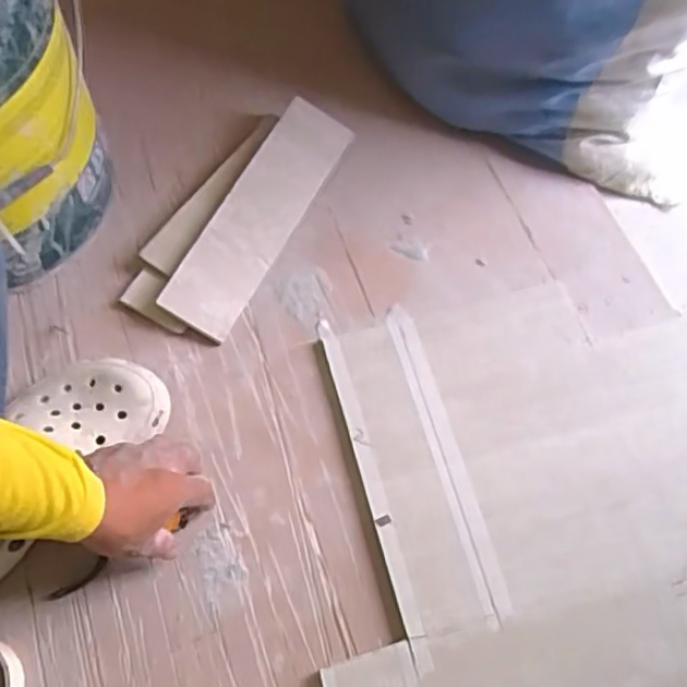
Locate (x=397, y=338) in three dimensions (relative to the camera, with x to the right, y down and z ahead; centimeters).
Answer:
(5.1, -0.4, 66.5)

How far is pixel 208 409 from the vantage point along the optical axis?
65.2cm

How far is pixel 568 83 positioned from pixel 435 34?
5.72 inches

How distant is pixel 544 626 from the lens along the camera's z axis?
55.4 cm

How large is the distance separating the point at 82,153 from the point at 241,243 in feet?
0.546

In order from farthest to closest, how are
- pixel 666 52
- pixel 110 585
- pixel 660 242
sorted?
pixel 660 242
pixel 666 52
pixel 110 585

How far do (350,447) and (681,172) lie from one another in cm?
49.3

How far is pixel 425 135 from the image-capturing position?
2.606 feet

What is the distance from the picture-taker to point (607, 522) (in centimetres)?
59.2

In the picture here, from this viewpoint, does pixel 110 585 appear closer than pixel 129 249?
Yes

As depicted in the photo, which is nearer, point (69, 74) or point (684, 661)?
point (684, 661)

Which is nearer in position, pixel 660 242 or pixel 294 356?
pixel 294 356

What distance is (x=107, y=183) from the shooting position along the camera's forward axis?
72.7 cm

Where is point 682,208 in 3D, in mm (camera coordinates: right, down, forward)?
(372, -148, 777)

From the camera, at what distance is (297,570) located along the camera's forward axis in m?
0.592

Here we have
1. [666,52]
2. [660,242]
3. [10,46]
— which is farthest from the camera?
[660,242]

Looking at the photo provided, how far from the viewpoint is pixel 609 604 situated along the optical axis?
559 millimetres

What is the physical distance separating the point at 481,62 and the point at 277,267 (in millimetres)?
288

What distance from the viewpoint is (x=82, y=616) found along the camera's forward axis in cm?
57.4

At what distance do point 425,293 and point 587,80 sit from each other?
0.846ft

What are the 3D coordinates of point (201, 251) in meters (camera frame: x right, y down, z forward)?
(-0.139, -0.090, 0.695)

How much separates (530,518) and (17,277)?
530mm

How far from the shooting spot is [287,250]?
2.390ft
